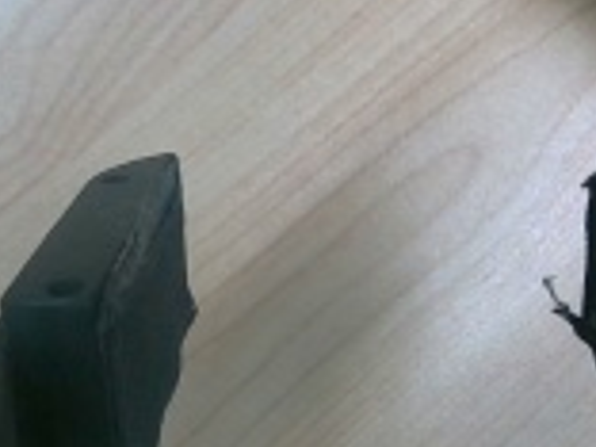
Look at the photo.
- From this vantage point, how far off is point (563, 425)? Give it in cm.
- about 15.3 centimeters
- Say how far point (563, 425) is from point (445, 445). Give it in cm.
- about 2.3 centimeters
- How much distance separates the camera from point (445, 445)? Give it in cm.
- about 15.1 centimeters
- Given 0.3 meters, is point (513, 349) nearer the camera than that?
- yes
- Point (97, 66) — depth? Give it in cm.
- about 14.7 centimeters
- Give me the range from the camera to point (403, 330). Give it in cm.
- about 15.1 centimeters
